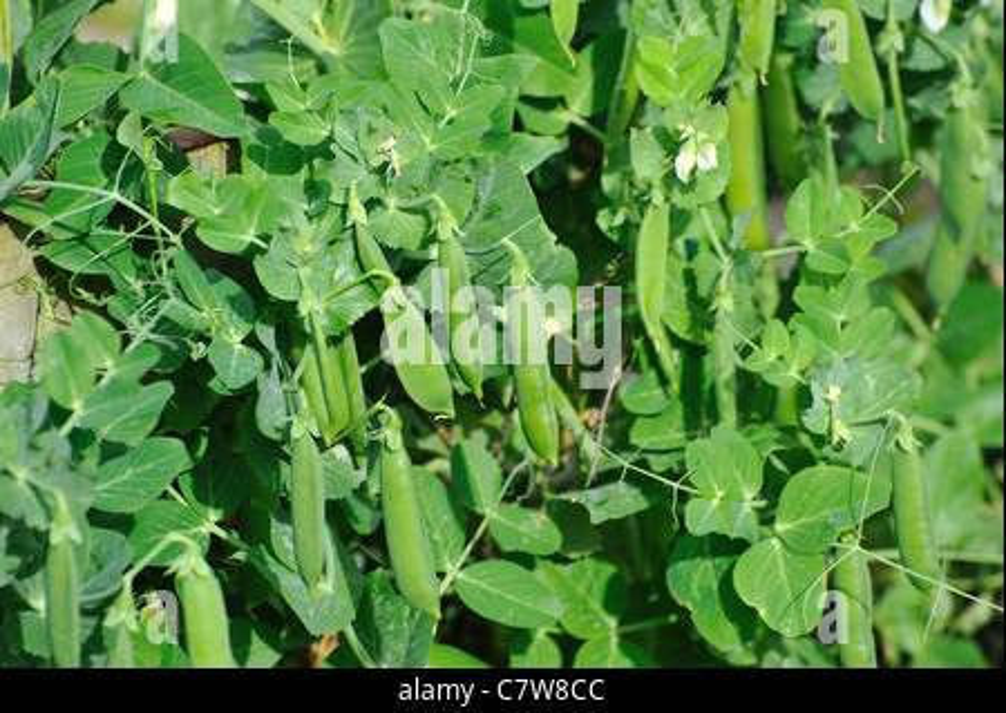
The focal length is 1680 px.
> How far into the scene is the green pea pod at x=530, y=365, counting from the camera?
I'd estimate 65.1 cm.
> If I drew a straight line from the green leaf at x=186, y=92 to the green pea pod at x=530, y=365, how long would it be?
Best guess: 17.8 cm.
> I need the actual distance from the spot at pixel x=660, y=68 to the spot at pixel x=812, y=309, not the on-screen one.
Close to 12.2 cm.
